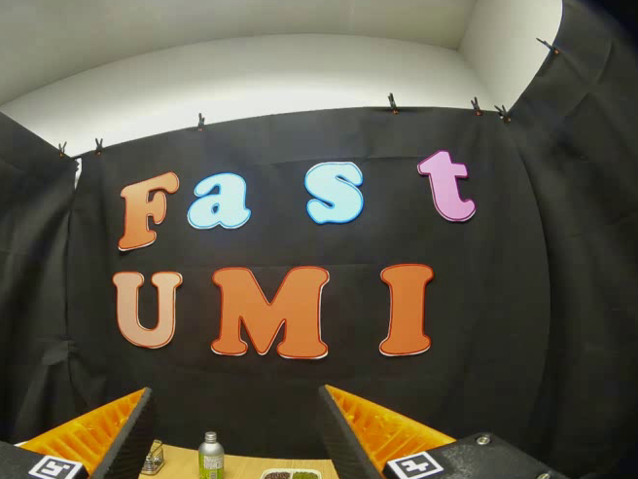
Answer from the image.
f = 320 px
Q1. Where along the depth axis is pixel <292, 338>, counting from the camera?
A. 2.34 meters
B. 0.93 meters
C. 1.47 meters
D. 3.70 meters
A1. B

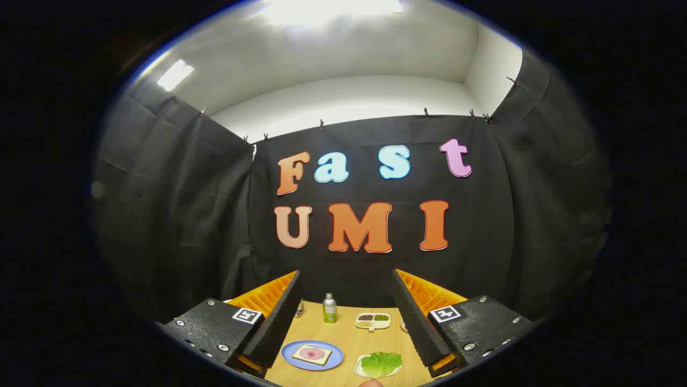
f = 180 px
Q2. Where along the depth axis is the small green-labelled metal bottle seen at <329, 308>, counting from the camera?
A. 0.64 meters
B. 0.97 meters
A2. A

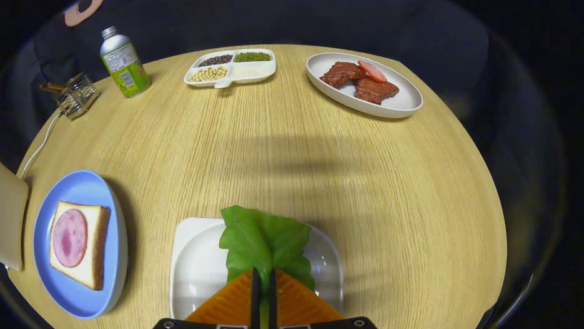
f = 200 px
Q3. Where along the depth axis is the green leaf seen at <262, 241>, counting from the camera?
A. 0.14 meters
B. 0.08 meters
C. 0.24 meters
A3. A

